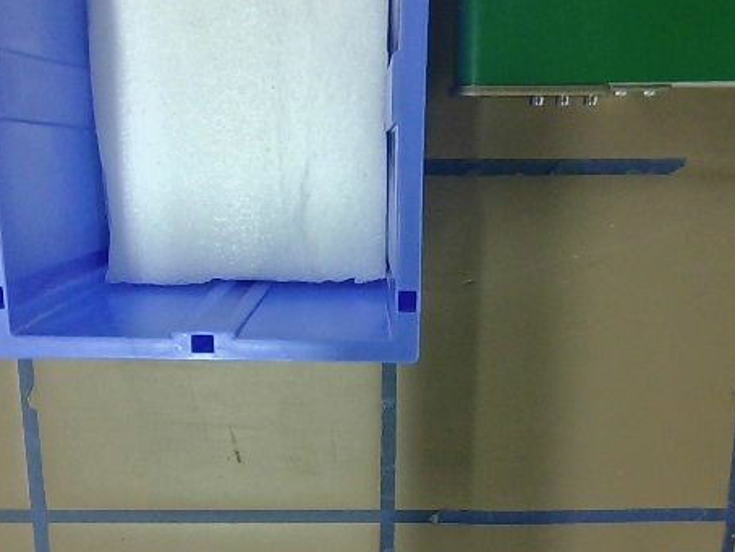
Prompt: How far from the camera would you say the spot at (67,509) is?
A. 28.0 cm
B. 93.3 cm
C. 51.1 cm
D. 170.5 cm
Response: C. 51.1 cm

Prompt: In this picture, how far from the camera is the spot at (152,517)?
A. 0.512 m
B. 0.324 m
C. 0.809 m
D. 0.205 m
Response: A. 0.512 m

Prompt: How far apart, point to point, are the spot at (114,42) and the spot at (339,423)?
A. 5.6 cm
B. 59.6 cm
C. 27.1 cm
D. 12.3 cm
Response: C. 27.1 cm

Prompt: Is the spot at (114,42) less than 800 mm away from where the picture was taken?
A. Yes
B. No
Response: A. Yes

